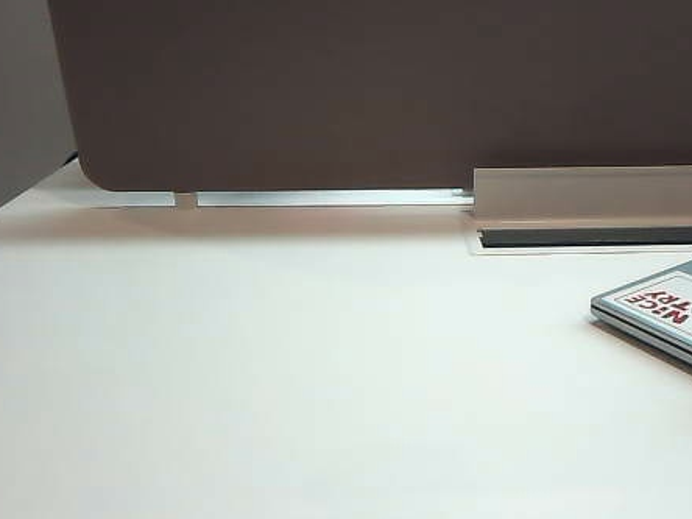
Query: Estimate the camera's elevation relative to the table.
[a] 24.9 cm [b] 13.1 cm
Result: a
